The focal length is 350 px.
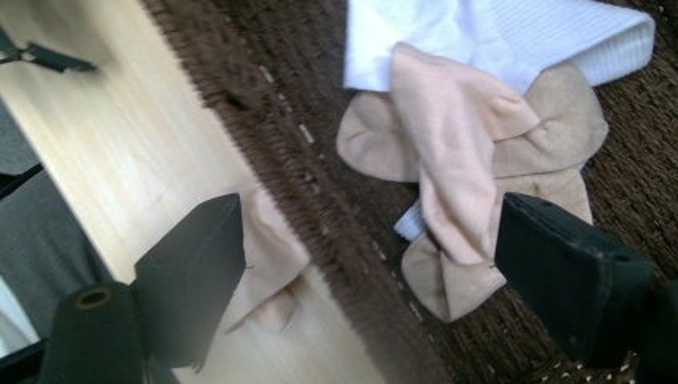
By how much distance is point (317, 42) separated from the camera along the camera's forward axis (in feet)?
0.82

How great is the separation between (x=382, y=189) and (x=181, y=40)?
15.2 cm

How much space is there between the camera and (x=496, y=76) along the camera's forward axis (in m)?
0.21

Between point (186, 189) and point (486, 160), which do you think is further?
point (186, 189)

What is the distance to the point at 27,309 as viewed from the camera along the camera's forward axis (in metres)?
0.36

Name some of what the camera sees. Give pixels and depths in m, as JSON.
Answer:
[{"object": "beige socks", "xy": [470, 175], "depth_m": 0.189}]

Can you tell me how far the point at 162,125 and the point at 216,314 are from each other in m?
0.23

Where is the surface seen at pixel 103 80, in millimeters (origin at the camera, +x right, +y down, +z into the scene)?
(-188, -89, 276)

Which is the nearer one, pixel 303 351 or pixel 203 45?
pixel 203 45

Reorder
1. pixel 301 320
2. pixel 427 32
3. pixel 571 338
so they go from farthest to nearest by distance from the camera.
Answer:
pixel 301 320, pixel 427 32, pixel 571 338

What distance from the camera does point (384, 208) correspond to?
0.24 meters

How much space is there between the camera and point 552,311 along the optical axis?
0.07m

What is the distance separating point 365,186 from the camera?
9.69 inches

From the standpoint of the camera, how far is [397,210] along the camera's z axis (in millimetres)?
243

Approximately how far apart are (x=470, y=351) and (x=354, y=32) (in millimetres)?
232

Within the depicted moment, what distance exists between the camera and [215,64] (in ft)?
0.54

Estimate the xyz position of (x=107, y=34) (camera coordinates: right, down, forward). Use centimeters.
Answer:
(-18.4, -12.5, 27.5)

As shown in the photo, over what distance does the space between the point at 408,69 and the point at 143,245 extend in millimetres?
238
